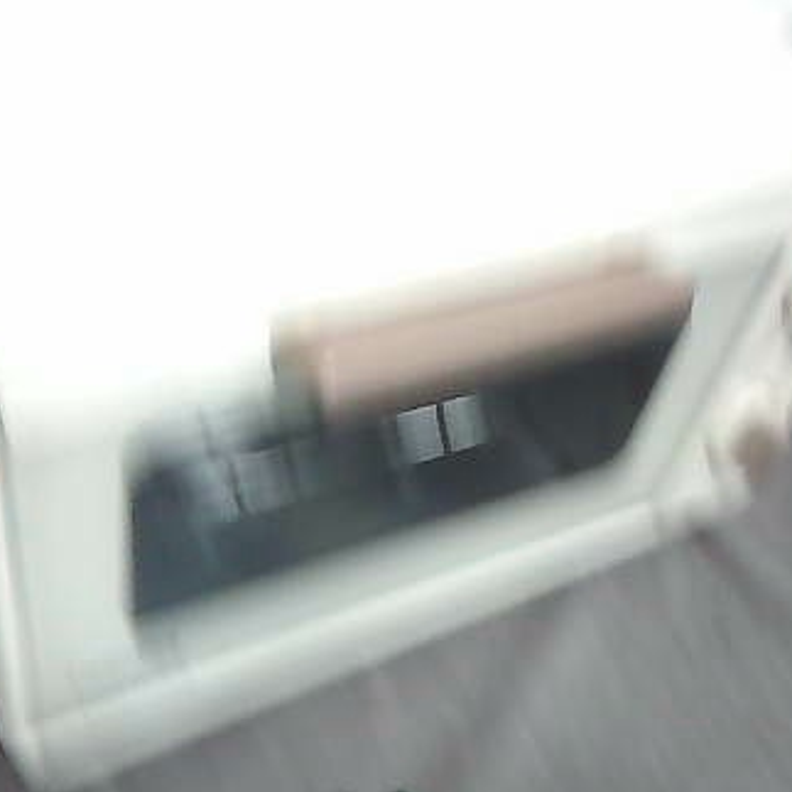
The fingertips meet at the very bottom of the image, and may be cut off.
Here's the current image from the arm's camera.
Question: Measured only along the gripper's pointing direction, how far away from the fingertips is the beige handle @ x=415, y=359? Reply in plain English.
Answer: Depth-wise, along the approach, the beige handle @ x=415, y=359 lies in front of the fingers by 19.0 centimeters.

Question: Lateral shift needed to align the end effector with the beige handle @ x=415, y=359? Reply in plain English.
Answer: Centering the tool tip on the beige handle @ x=415, y=359 calls for a sideways translation of 1.1 centimeters to the right.

